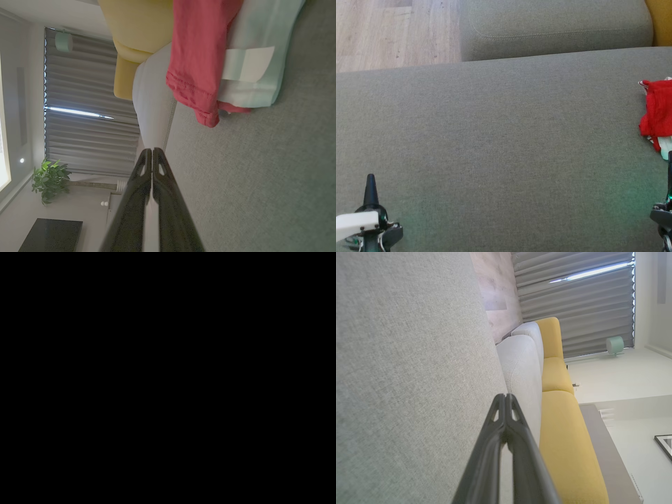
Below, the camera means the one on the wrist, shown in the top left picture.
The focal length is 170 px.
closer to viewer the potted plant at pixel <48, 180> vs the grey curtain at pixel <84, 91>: The potted plant.
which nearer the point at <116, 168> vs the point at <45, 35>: The point at <45, 35>.
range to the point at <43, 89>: 3.21 m.
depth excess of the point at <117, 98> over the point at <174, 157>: 3.26 m.
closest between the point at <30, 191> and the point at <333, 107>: The point at <333, 107>.
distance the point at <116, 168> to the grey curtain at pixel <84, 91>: 1.90 m.
